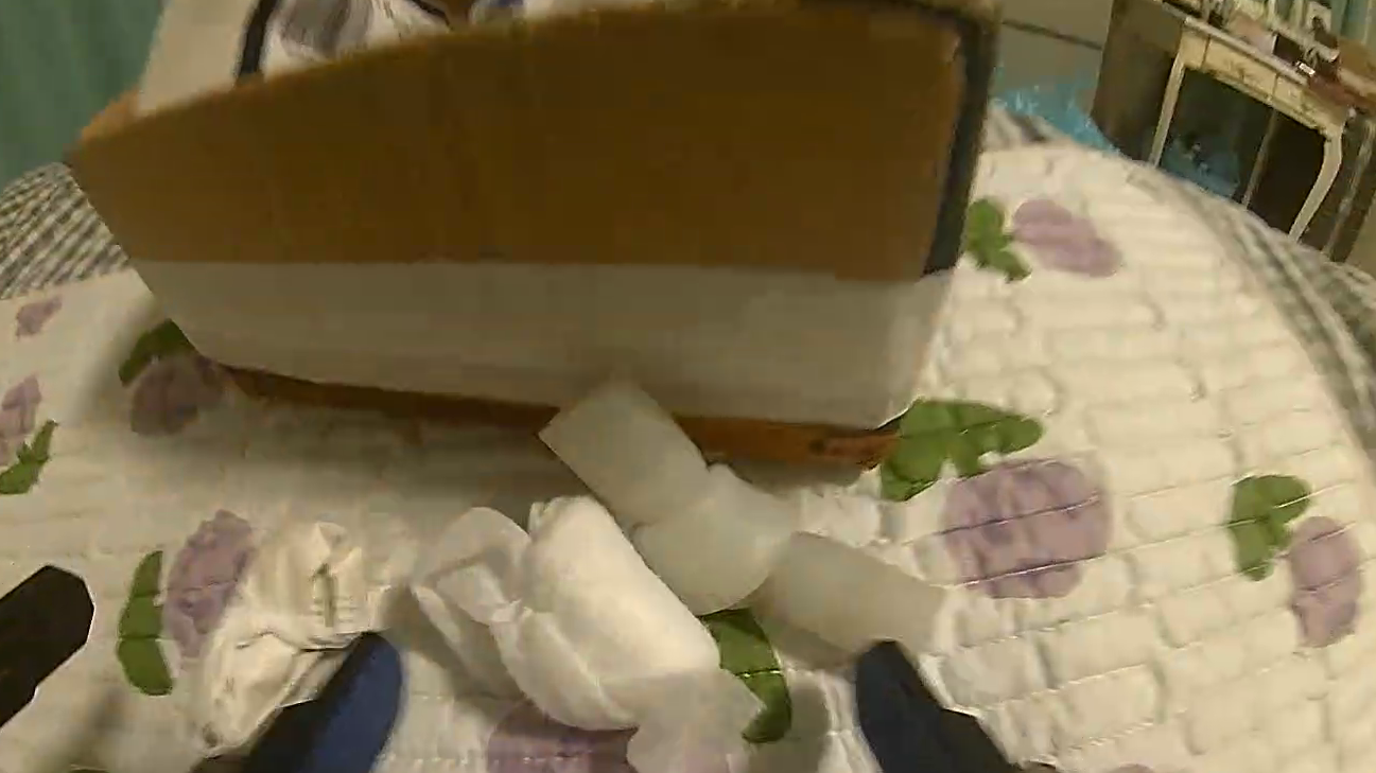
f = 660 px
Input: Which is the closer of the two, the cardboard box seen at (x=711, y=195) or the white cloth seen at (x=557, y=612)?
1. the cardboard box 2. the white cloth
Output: 1
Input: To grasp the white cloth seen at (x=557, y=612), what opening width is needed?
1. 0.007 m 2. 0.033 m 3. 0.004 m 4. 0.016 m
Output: 2
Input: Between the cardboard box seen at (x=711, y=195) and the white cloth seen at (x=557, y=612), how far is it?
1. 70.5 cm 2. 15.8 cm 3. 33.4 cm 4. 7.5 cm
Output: 4
